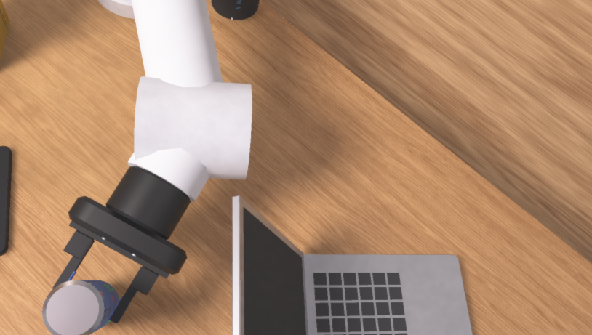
### Can you tell if the spot at (425,262) is closer to the camera than the can at (78,308)? (Y/N)
N

### The can at (78,308) to the spot at (135,53), how far, in m? No need to be exact.
Estimated: 0.43 meters.

### Which is farther out, the spot at (167,220) or the spot at (310,291)?
Probably the spot at (310,291).

### Does the gap between the lens and the spot at (48,315) exceed 0.82 meters? (Y/N)
N

### Where along the depth axis is the spot at (285,240), counting from the camera, in m? No need to be exact.
About 0.66 meters.

